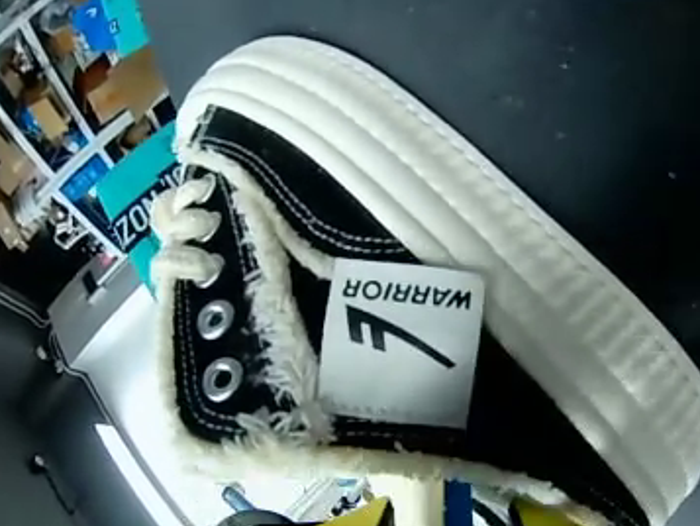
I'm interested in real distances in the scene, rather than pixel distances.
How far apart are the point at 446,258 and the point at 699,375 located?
0.068m

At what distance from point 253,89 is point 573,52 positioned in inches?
3.94

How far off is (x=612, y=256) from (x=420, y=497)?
0.261 feet

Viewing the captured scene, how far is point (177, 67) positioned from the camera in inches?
13.70

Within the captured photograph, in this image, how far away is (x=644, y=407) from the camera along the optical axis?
2.65 inches

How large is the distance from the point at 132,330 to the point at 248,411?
11.947 ft

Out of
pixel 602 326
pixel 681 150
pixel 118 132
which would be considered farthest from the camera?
pixel 118 132

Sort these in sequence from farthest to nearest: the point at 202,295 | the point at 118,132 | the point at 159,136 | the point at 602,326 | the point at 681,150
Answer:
1. the point at 118,132
2. the point at 159,136
3. the point at 202,295
4. the point at 602,326
5. the point at 681,150

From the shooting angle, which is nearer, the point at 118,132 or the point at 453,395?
the point at 453,395

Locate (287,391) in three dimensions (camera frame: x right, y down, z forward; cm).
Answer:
(-1.5, 2.9, 9.3)

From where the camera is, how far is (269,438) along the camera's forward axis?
85 mm

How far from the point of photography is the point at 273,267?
0.111 m

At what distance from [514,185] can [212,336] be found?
0.088 meters

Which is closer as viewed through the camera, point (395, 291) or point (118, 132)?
point (395, 291)

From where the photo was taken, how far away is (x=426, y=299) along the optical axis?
9.3 cm

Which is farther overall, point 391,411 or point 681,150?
point 391,411

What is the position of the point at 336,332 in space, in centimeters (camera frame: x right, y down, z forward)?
(-0.3, 1.6, 9.6)

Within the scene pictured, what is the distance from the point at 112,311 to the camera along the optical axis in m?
3.118

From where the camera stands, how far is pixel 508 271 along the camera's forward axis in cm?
8.9

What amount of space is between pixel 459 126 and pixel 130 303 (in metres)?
3.756

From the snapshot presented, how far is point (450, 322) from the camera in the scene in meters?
0.090

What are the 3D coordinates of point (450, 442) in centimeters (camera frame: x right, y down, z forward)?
(2.2, 4.0, 8.4)

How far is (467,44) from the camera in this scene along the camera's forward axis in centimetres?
8.1
